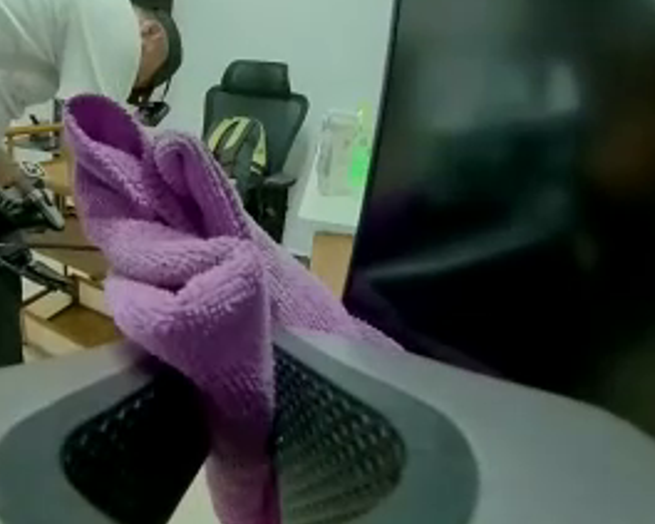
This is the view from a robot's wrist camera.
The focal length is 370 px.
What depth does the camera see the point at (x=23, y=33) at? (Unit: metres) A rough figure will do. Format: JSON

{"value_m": 0.32}

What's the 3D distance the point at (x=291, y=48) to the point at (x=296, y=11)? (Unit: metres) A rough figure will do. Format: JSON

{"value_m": 0.17}

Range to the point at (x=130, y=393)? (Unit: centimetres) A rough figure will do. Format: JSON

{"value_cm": 8}

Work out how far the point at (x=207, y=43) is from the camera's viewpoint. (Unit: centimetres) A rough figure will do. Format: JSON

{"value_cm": 147}

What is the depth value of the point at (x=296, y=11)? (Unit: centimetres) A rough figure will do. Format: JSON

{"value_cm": 141}

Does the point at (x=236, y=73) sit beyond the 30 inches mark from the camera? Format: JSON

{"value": true}

